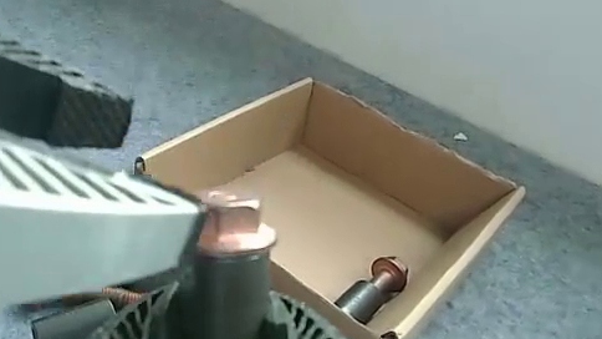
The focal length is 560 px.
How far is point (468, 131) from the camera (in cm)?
46.2
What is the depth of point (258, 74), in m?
0.484
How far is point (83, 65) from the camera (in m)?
0.450
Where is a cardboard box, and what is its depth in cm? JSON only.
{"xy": [356, 188], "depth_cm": 37.2}
